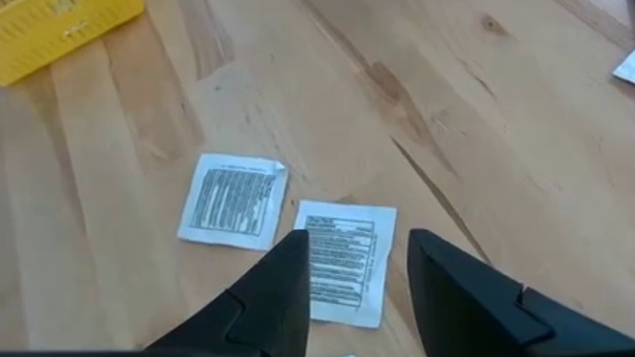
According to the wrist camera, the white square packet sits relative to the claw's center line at 5.8 cm down.
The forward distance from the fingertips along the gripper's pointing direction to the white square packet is 9.3 cm.
